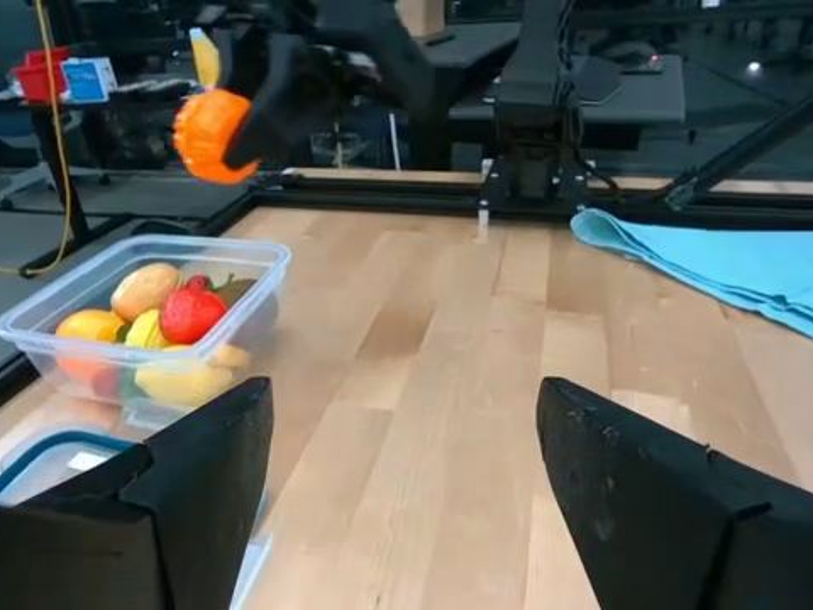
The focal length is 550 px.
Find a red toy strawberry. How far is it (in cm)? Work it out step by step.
Location: (193, 307)
Edges: (164, 335), (212, 292)
Size in pixels = √((212 - 164)² + (335 - 292)²) = 64 px
Actual size ≈ 4.4 cm
Depth = focal length · actual size / size in pixels = 550 · 4.4 / 64 = 37.8 cm
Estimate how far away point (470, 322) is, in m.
0.465
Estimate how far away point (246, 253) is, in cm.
46.7
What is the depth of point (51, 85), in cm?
204.6
